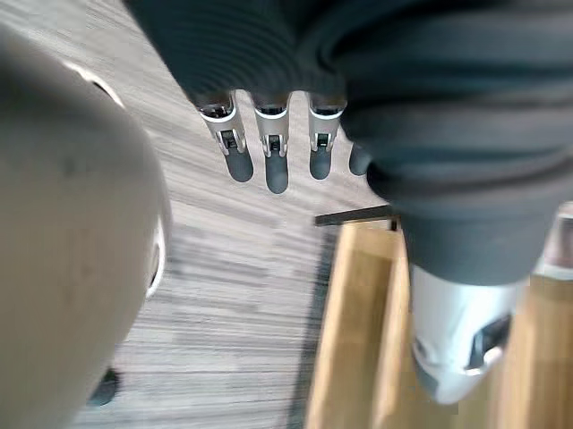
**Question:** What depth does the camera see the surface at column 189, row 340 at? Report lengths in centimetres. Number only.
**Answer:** 52.4

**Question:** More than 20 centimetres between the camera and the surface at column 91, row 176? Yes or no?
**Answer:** no

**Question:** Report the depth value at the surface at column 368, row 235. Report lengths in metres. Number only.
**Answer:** 0.640

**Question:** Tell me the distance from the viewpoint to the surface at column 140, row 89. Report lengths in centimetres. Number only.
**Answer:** 49.9

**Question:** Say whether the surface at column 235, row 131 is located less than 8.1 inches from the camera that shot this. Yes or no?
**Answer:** yes

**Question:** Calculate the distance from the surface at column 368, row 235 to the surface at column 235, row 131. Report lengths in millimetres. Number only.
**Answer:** 546

